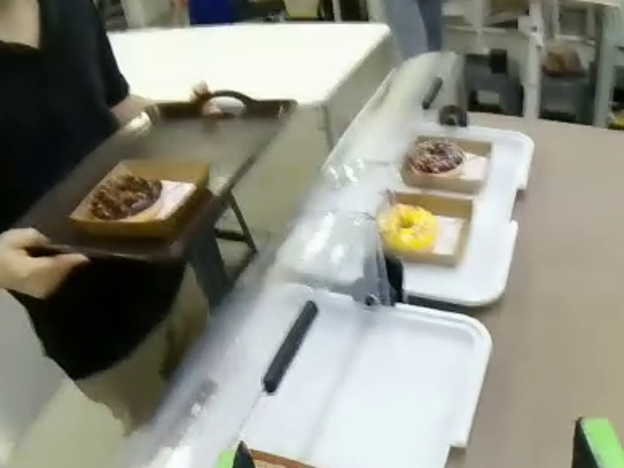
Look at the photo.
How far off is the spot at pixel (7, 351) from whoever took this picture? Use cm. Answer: 192.3 centimeters
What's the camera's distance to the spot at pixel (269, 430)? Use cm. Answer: 61.2 centimeters
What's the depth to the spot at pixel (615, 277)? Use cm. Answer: 76.3 centimeters
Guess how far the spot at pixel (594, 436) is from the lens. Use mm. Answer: 108 millimeters
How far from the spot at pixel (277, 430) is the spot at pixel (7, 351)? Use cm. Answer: 171.7 centimeters
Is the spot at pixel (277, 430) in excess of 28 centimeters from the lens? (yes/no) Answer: yes
